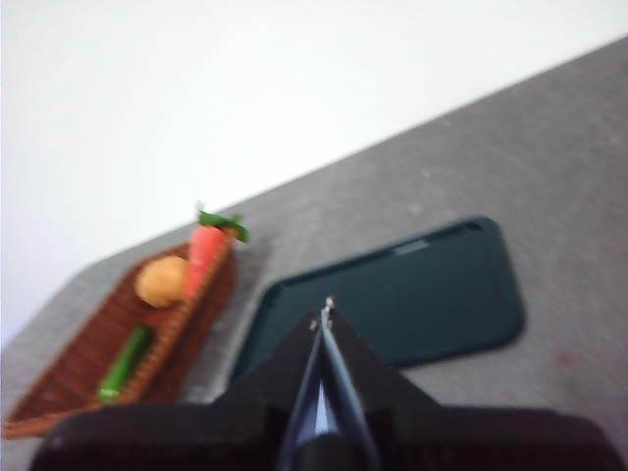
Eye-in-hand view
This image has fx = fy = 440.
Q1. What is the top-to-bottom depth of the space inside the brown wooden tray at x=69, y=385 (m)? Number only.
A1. 0.055

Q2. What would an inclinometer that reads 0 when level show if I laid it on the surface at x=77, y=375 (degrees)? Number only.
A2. 69

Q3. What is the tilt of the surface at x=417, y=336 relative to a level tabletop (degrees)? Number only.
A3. 2

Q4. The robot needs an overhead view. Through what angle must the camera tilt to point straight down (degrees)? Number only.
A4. 65

